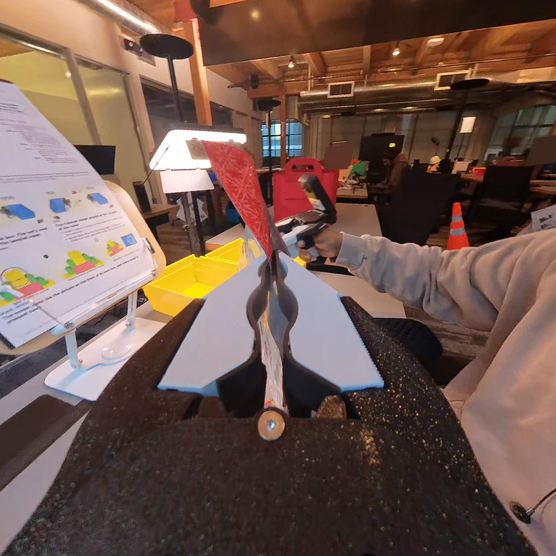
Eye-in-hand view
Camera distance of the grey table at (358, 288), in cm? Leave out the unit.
79.4

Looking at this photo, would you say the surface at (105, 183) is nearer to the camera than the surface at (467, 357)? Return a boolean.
true

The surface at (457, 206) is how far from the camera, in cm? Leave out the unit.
213.9

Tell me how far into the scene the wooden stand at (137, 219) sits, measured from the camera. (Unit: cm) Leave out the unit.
55.3

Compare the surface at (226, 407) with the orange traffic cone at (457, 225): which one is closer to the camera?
surface at (226, 407)

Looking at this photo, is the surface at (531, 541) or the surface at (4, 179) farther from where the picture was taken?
surface at (4, 179)

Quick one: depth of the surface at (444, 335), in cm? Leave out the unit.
159.4

